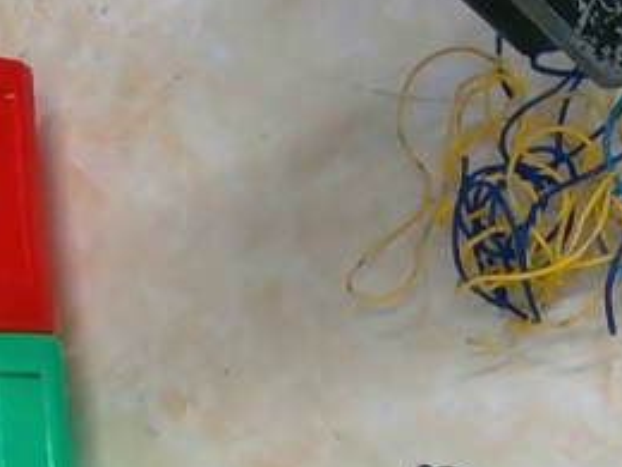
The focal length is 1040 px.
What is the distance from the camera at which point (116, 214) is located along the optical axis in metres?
0.41

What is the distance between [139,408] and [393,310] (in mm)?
101

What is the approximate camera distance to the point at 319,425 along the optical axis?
14.00 inches

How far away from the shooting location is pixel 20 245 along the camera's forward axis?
1.250 ft

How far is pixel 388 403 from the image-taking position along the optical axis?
350 millimetres

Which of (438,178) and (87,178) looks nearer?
(438,178)

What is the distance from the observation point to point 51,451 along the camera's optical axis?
1.150ft

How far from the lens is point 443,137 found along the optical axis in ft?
1.23

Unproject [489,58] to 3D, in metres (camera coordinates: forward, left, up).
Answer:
(0.379, -0.058, 0.058)

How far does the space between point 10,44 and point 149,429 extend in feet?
0.65

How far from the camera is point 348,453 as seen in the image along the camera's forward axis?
1.143 ft

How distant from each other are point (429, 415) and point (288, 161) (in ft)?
0.36

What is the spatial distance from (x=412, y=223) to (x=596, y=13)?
115 mm

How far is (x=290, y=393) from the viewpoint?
14.28 inches

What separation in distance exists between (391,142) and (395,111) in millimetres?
12

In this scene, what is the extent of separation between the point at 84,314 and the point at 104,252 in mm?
26

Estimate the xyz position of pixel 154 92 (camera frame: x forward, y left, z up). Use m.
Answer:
(0.428, 0.065, 0.057)

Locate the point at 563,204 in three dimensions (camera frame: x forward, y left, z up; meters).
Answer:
(0.343, -0.076, 0.008)

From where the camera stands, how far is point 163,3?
44.0cm
